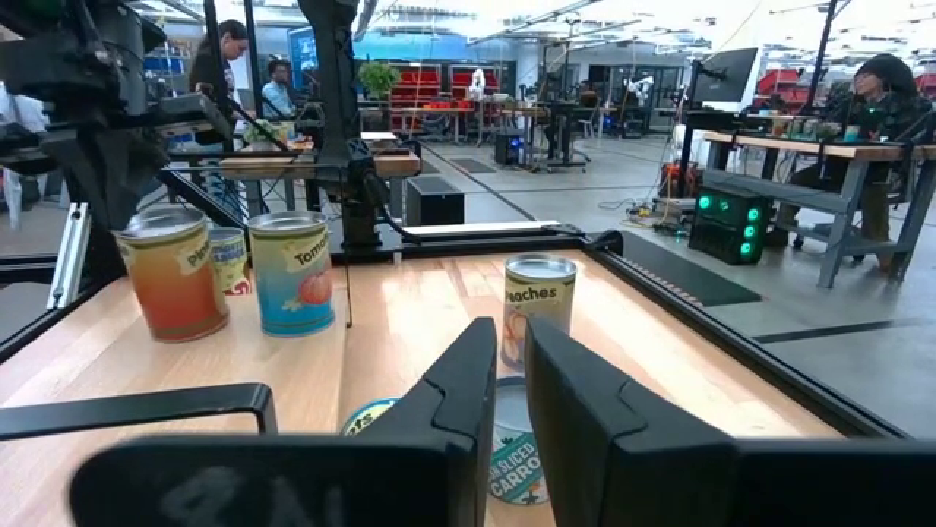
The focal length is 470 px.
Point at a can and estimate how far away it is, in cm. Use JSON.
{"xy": [164, 246], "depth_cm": 37.9}
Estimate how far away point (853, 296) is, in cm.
260.1
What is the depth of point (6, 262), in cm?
66.0
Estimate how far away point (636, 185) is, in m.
4.419
